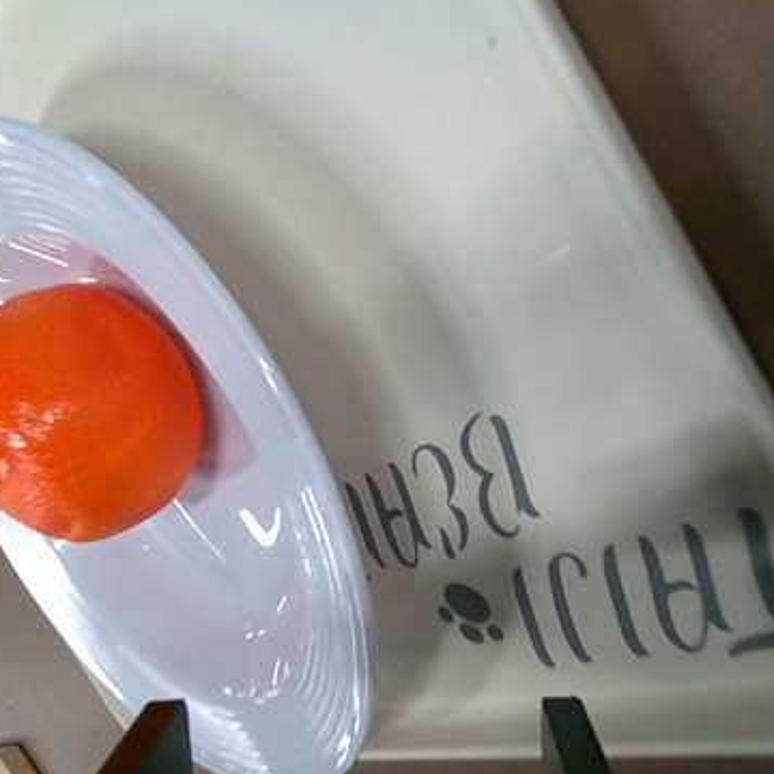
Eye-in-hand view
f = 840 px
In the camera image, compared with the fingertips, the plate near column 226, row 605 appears higher.
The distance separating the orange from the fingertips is 12.2 cm.
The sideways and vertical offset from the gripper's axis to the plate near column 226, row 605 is 5.7 cm to the left and 2.0 cm down.
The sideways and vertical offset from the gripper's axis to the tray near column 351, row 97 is 0.4 cm to the left and 12.7 cm up.
